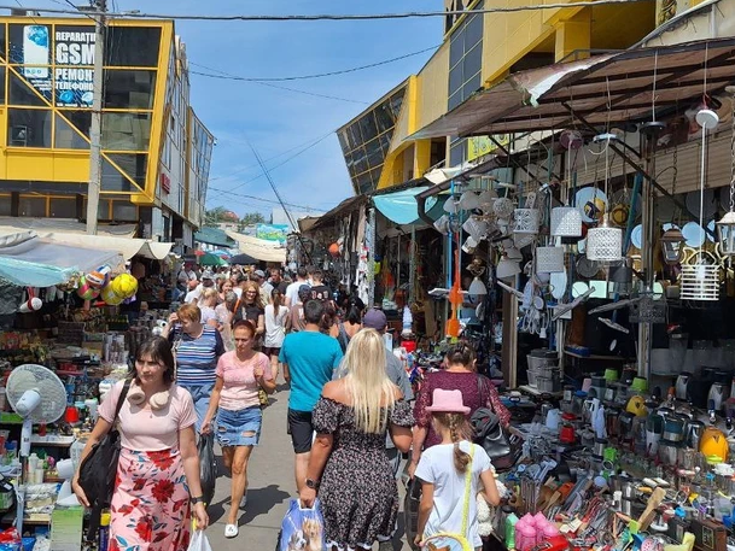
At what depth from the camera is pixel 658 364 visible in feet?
23.6

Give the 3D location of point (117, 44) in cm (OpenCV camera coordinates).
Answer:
(-721, -670, 2147)

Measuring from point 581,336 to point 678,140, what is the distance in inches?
124

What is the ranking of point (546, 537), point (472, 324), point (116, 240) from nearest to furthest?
point (546, 537) < point (472, 324) < point (116, 240)

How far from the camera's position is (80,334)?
36.4 feet

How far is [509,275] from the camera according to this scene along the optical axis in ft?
26.1

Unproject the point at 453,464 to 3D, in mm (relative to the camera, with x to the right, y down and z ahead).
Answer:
(424, 955, 3927)

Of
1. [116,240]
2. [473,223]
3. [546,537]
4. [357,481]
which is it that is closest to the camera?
[357,481]

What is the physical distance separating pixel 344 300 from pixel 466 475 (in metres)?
12.0

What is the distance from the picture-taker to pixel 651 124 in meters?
5.65

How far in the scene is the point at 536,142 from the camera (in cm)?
767

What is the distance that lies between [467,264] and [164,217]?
18873 millimetres

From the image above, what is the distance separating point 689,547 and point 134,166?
19892mm

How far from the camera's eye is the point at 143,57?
21.7m

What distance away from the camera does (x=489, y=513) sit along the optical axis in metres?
4.23

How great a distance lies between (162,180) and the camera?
76.6 feet

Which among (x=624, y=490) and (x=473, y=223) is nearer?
(x=624, y=490)

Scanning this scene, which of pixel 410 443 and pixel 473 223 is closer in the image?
pixel 410 443

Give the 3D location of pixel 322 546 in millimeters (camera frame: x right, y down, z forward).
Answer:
(-234, 1398, 3938)

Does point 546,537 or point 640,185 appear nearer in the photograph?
point 546,537

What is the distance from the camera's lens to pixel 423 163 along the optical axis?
22.2m

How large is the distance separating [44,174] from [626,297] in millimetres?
18828

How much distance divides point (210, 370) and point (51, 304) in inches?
239
